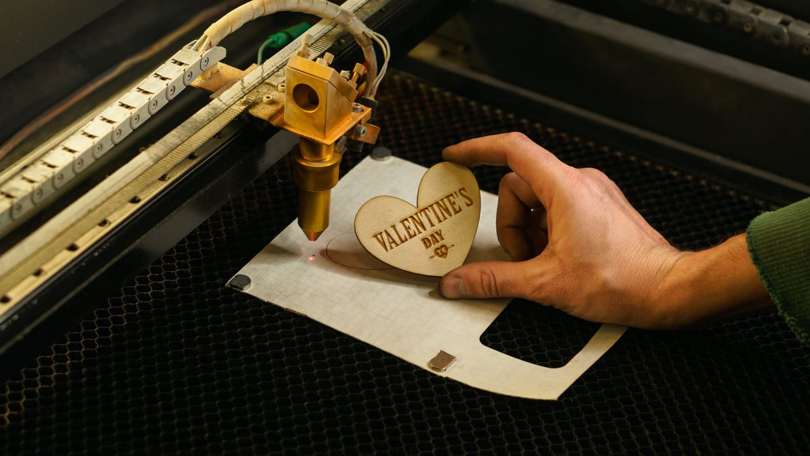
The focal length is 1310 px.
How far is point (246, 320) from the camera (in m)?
0.756
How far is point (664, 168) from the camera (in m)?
0.925
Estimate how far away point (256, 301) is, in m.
0.769
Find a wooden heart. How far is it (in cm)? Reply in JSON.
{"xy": [424, 222], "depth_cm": 78.6}
